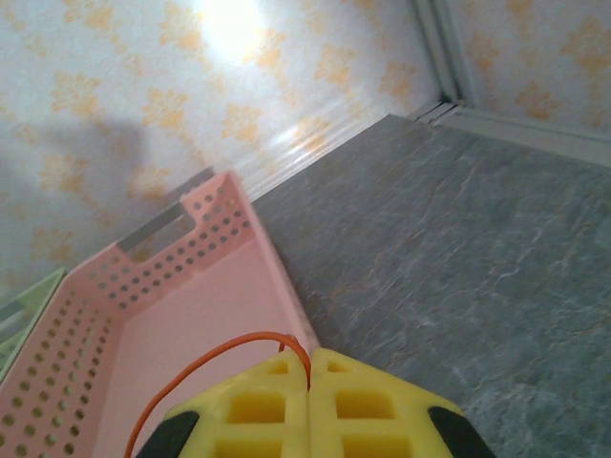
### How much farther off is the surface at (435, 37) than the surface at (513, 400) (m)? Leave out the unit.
0.307

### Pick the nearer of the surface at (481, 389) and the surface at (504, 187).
surface at (481, 389)

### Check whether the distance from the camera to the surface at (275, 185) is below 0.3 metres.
No

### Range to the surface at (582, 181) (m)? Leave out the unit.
0.259

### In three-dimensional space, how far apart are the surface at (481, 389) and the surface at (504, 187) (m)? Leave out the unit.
0.170

